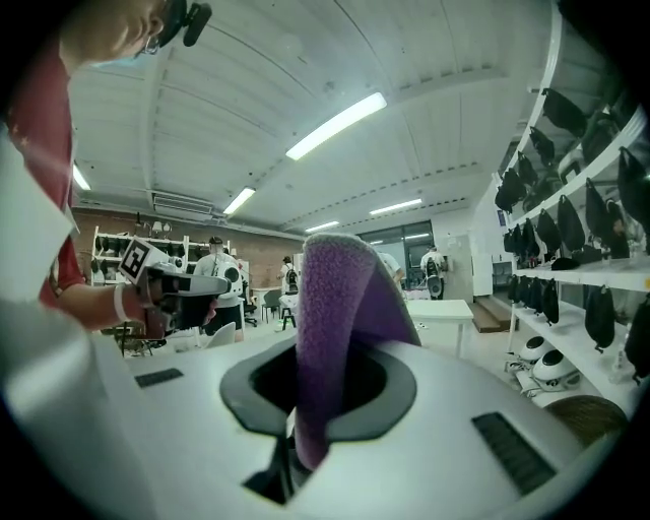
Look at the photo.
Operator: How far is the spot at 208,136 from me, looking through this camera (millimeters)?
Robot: 1411 mm
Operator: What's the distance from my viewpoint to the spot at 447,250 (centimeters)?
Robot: 337.4 cm
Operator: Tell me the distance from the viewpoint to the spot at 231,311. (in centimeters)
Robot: 178.3 cm
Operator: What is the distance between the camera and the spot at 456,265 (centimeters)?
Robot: 319.9 cm
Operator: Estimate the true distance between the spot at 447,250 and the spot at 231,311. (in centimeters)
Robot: 481.1 cm
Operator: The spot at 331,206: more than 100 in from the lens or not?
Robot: yes
